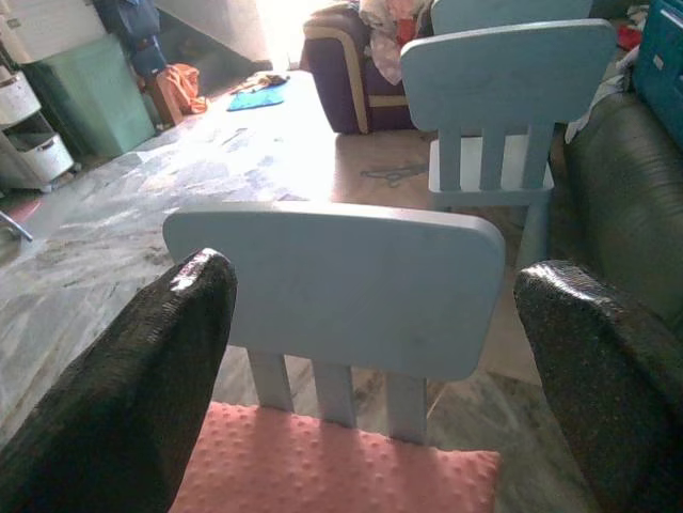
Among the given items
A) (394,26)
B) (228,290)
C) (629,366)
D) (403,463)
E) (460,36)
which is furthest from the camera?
(394,26)

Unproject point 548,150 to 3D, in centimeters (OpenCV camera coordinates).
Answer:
(44.4, -20.6, 93.8)

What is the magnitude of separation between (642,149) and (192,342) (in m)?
0.960

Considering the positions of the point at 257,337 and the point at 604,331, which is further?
the point at 257,337

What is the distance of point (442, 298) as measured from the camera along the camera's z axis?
0.422 meters

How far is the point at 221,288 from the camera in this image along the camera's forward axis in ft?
0.295

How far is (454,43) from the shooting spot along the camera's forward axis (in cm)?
80.4

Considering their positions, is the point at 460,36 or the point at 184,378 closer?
the point at 184,378

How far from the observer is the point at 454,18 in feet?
3.673

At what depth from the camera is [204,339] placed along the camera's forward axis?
0.266 ft

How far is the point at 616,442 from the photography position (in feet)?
0.223

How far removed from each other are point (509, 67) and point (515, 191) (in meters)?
0.300

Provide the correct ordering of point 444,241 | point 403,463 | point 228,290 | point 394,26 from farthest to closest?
1. point 394,26
2. point 403,463
3. point 444,241
4. point 228,290

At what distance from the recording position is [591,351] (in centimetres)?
7.2

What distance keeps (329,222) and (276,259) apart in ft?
0.254

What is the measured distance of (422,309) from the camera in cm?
43.5

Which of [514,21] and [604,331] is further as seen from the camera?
[514,21]

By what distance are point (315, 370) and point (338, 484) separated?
0.430 ft

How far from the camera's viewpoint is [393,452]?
508mm

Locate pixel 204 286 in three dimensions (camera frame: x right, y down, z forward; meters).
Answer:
(-0.026, 0.008, 0.080)

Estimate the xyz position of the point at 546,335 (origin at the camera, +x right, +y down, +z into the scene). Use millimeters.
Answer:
(41, 18, 87)

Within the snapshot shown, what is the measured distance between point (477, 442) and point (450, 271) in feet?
2.054
